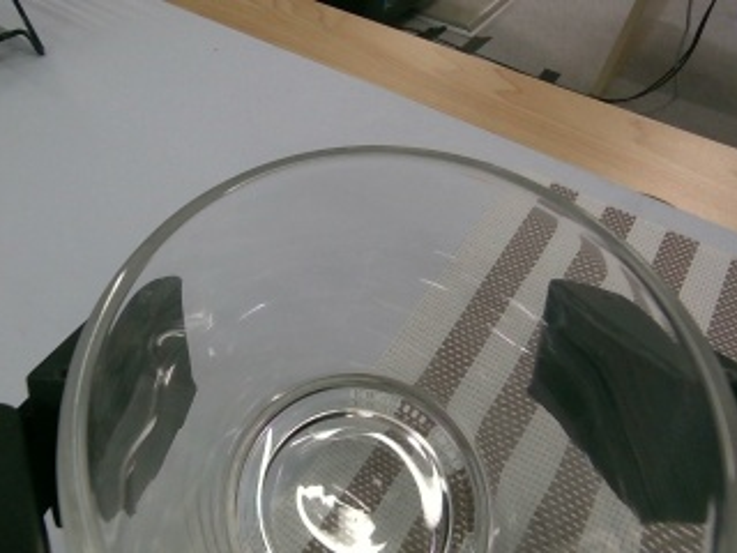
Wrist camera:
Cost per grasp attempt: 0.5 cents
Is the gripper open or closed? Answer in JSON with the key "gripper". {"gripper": "open"}
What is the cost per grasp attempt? The cost per grasp attempt is 0.5 cents.
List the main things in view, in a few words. Clear glass bowl, striped mat, table, gripper fingers, black cable
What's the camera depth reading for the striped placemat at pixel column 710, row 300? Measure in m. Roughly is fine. 0.18
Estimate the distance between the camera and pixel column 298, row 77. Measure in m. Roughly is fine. 0.25
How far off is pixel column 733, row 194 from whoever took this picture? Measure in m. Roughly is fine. 0.25
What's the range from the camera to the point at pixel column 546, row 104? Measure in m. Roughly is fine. 0.28
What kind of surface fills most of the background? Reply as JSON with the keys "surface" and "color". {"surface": "tabletop", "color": "light gray"}
